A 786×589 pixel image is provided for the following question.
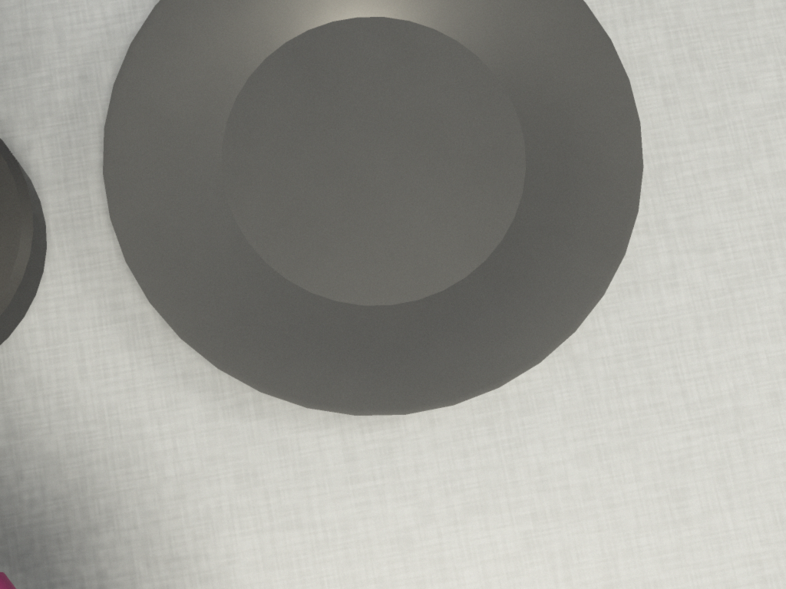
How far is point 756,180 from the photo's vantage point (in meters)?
0.629

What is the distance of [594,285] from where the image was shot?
1.958ft

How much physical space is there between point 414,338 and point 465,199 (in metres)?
0.072

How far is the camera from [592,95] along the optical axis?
2.037ft

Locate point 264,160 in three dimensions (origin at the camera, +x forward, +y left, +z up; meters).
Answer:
(0.619, 0.060, 0.062)

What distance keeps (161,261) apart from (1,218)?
7.1 cm

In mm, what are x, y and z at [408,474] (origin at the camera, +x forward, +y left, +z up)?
(592, -7, -80)

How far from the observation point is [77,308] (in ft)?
1.981

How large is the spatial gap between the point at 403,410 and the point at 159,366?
0.113 m

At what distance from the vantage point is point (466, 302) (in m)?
0.603

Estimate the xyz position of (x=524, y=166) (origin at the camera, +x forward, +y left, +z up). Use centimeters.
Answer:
(62.2, -6.1, 6.0)

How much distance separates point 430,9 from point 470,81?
40 mm

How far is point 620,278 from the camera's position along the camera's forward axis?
616 mm

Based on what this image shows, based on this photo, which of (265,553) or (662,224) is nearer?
(265,553)

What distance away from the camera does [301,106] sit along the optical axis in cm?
62.5

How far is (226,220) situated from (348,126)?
0.072m

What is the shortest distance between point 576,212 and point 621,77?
0.068 meters

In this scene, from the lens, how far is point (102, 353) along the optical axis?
1.967 ft

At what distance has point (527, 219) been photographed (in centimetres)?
61.4
